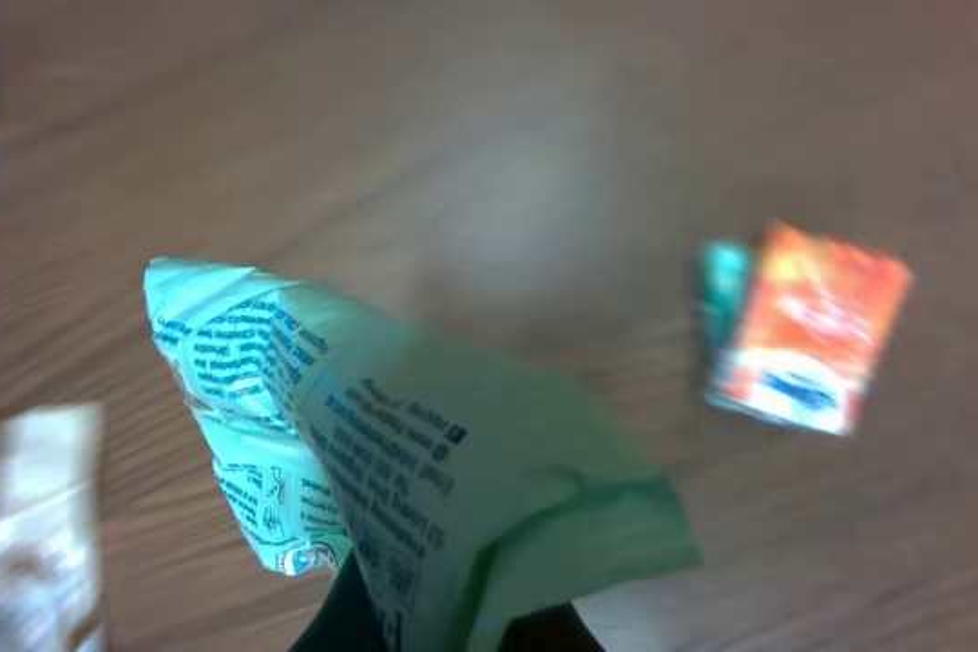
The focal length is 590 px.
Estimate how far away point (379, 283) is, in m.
0.31
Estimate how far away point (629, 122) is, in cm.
29.0
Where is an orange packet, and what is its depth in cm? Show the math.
Location: (795, 364)
Edges: (777, 421), (845, 243)
Size in pixels = √((845 - 777)² + (421 - 243)²) = 191 px
Real size ≈ 8.1 cm
Depth = focal length · real size / size in pixels = 590 · 8.1 / 191 = 25.0 cm
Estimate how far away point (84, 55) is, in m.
0.32
